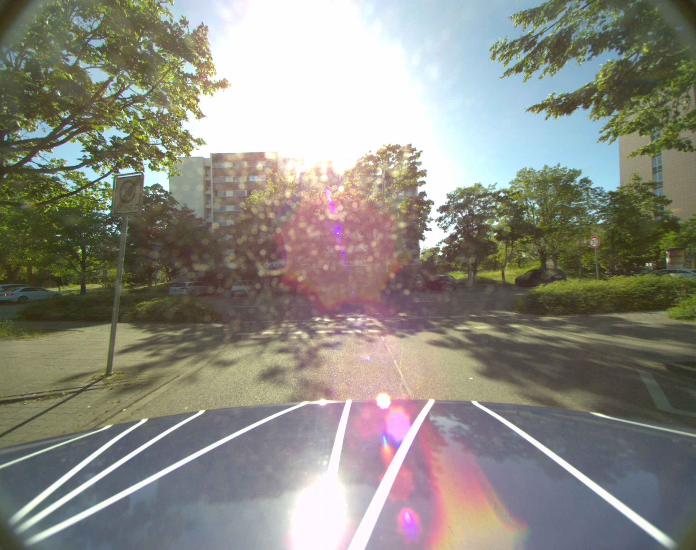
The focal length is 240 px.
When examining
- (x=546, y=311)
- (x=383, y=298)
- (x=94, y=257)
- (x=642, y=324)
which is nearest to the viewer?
(x=642, y=324)

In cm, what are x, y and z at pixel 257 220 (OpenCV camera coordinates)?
(-686, -430, 1833)

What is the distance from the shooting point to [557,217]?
31.9 meters

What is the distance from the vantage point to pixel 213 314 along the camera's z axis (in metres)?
8.88

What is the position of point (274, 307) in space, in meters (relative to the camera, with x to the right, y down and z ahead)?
(-3.95, 1.60, 12.93)

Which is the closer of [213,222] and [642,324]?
[642,324]

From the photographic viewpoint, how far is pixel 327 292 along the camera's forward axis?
2356 cm

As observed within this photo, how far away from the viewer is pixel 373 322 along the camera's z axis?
8.45 m

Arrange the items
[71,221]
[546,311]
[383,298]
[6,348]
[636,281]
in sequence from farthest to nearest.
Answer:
[71,221], [383,298], [636,281], [546,311], [6,348]

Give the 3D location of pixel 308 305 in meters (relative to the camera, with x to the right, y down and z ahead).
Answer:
(-2.31, 1.54, 13.81)

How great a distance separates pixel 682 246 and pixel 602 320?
36277 mm

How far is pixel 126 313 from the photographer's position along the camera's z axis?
8.52 meters

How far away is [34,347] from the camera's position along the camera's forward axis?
5.44m

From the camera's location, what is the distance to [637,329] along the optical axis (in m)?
6.11

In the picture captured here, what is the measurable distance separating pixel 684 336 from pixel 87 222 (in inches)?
1544

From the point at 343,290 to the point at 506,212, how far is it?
2003 centimetres

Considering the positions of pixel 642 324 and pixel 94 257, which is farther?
pixel 94 257

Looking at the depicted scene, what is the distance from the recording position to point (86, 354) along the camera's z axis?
512cm

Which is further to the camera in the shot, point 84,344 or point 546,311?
point 546,311

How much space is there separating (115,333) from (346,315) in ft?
23.8

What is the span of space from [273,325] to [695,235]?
154 feet

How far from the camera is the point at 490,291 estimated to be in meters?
20.8

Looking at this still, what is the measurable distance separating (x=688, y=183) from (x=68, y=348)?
83.1 metres
